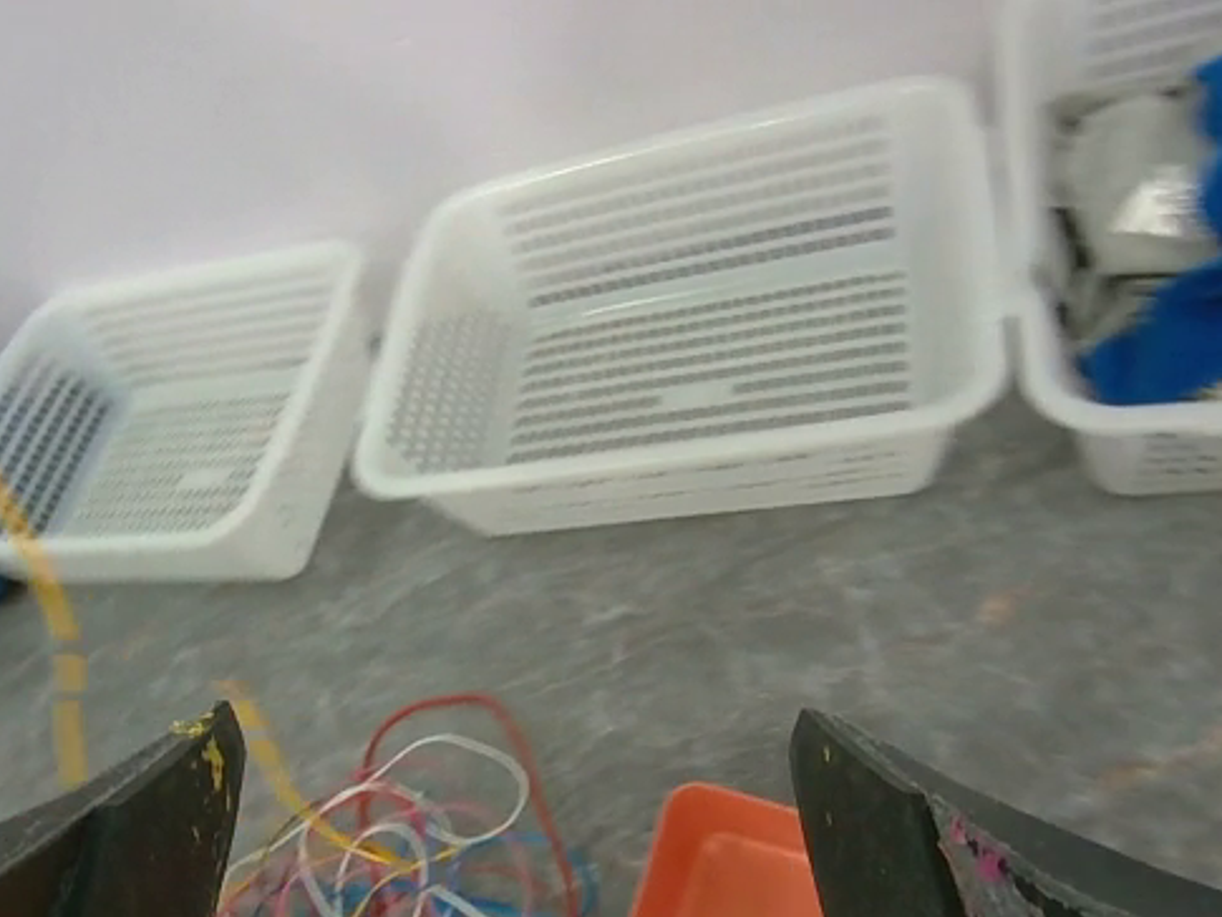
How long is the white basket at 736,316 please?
35.2 cm.
